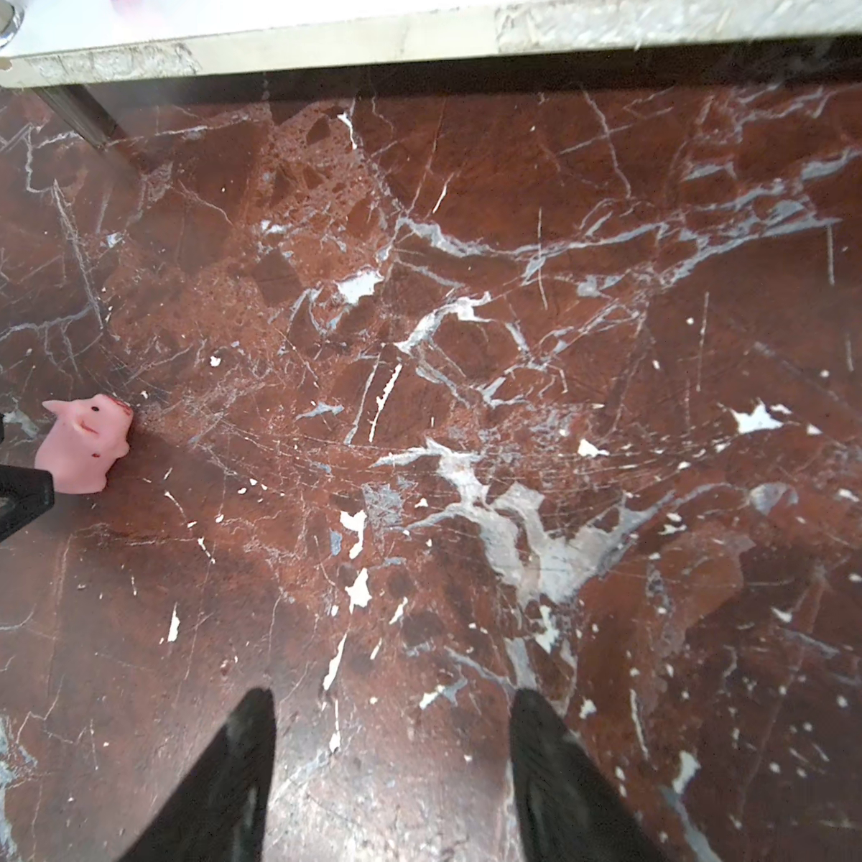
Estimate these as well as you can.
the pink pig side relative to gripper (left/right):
Left.
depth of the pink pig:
21.7 centimetres.
